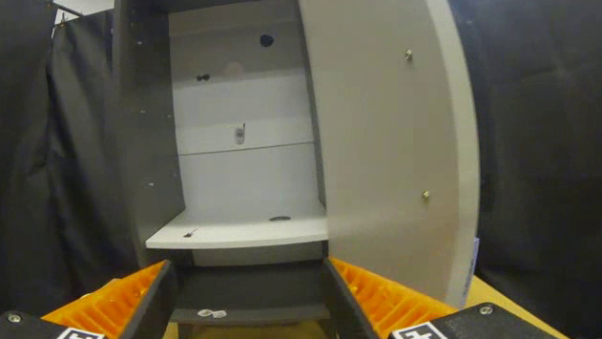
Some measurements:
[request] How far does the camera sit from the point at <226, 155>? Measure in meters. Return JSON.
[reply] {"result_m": 0.764}
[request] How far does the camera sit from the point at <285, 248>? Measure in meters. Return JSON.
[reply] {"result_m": 0.787}
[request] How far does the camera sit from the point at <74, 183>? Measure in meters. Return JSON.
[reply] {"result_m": 0.976}
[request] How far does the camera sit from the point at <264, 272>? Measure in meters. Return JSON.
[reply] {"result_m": 0.741}
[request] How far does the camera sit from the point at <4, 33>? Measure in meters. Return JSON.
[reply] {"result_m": 0.697}
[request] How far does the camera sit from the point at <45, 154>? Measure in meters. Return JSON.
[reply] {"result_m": 0.927}
